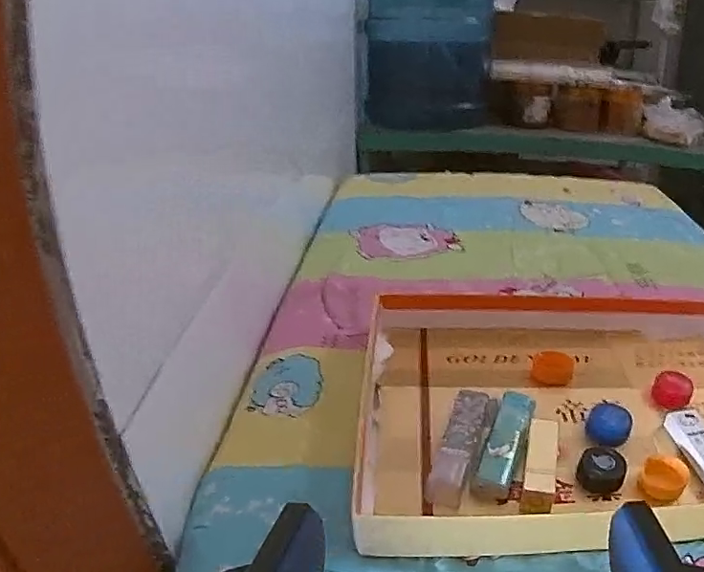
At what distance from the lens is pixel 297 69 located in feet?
1.974

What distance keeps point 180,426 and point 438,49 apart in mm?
984

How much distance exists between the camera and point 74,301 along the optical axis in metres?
0.226

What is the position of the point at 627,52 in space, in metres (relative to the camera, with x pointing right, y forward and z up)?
(1.059, 2.062, 0.988)

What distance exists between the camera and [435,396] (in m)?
0.383

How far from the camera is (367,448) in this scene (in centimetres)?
33.7

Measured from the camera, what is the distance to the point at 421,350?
0.442m

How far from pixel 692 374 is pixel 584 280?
0.571ft

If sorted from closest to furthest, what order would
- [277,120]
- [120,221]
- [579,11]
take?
[120,221], [277,120], [579,11]

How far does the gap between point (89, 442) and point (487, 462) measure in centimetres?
21.2

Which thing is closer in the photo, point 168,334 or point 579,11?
point 168,334

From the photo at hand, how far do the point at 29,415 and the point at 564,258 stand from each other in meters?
0.532

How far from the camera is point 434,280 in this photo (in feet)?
1.815

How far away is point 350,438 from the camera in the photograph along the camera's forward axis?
1.184 feet

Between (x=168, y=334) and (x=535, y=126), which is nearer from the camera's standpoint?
(x=168, y=334)

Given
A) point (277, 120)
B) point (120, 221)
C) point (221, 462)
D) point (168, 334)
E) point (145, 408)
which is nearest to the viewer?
point (120, 221)

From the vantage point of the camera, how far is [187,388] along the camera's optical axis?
34.0 centimetres

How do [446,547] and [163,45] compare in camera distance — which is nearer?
[446,547]

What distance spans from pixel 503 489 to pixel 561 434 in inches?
2.68

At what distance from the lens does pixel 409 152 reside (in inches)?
47.44

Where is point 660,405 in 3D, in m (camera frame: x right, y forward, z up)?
(0.212, 0.361, -0.080)

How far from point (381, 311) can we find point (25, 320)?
0.308m

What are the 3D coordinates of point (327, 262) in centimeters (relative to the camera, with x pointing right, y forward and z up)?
(-2.5, 60.7, 2.4)
